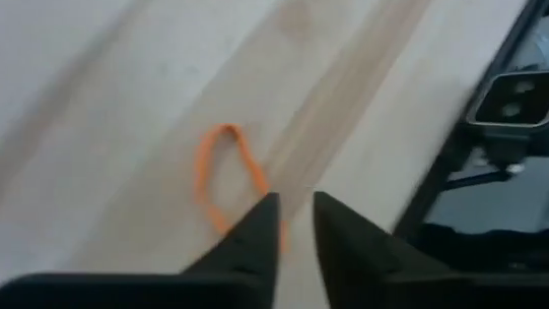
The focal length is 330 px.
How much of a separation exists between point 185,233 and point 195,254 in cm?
1.2

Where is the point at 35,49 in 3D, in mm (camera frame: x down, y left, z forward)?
(-41, 93, 124)

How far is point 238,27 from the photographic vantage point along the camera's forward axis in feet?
0.513

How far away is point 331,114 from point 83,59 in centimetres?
12.1

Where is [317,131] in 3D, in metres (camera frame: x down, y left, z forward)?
(-0.012, -0.023, 0.178)

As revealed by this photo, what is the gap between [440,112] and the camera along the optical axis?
0.215 meters

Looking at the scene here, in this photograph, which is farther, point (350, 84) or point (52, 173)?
point (350, 84)

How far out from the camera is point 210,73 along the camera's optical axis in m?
0.152

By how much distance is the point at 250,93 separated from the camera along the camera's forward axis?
0.161m

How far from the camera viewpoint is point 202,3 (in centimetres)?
14.9

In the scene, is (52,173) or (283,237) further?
(283,237)

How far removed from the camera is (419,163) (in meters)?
0.210

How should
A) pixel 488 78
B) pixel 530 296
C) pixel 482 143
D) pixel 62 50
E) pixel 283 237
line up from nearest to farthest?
pixel 530 296 → pixel 62 50 → pixel 283 237 → pixel 482 143 → pixel 488 78

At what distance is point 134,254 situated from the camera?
144 mm

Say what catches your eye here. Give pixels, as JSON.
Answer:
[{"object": "orange rubber band", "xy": [227, 180]}]

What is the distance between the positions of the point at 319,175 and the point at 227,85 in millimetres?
68

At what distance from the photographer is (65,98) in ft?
0.424

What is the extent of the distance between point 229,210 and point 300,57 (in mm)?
86
